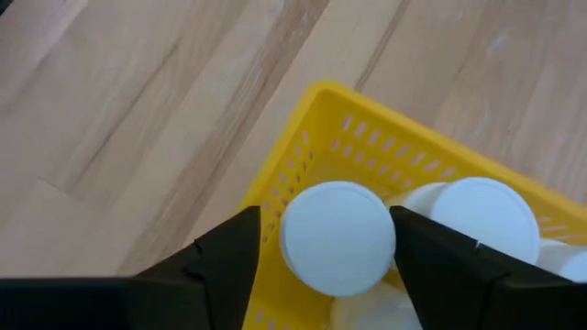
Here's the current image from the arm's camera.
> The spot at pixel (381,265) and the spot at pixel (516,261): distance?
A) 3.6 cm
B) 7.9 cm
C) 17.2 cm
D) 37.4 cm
A)
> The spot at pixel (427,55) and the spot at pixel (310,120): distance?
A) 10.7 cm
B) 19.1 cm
A)
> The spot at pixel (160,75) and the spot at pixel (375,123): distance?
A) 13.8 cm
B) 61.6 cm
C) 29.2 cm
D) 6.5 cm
A)
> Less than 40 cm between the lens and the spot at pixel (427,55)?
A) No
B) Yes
B)
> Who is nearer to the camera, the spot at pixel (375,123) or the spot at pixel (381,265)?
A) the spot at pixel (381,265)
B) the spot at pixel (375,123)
A)
